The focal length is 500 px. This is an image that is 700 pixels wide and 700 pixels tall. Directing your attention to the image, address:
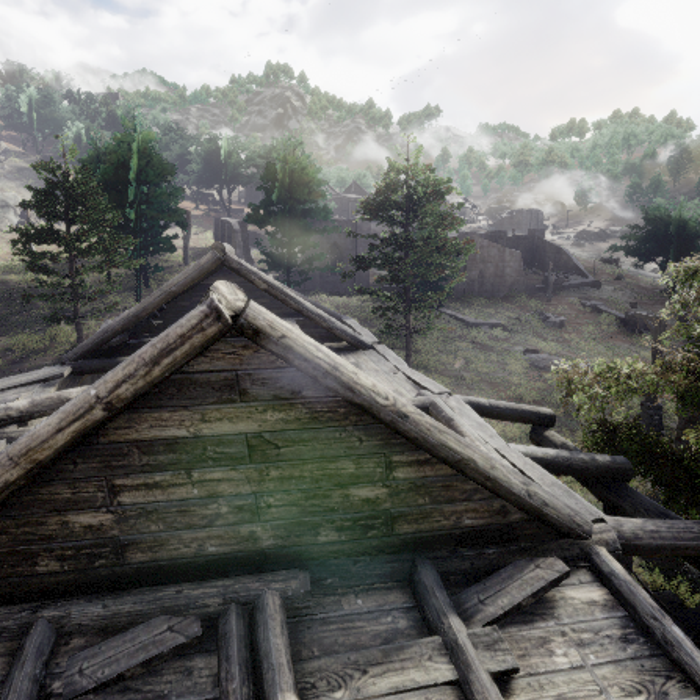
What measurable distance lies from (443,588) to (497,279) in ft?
151

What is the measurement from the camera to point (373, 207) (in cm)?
2302

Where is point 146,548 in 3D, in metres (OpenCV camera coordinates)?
(-2.21, 2.12, 5.45)

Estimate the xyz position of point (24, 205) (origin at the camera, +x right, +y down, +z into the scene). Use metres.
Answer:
(-14.65, -6.47, 20.62)

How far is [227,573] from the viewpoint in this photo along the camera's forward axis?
574 centimetres

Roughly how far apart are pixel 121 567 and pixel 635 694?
518 centimetres

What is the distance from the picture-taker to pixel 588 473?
9.60 m

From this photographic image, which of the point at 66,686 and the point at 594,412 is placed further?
the point at 594,412

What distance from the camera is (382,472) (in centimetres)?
591

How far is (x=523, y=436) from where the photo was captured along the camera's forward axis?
19802 millimetres

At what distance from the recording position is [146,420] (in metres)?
5.05

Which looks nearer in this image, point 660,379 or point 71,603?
point 71,603

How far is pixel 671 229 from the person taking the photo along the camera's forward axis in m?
45.8

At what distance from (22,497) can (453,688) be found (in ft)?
14.9

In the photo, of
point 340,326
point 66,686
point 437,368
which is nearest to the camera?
point 66,686

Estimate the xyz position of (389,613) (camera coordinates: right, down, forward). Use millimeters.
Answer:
(379, 2780, 5762)

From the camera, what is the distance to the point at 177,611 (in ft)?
17.4

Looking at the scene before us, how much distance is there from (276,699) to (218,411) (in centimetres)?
255

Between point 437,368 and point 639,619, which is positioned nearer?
point 639,619

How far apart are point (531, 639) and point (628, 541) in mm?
2293

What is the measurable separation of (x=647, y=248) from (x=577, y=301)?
1015cm

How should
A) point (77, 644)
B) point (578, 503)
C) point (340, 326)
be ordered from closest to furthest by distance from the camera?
1. point (77, 644)
2. point (578, 503)
3. point (340, 326)

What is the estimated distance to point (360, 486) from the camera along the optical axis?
589 centimetres
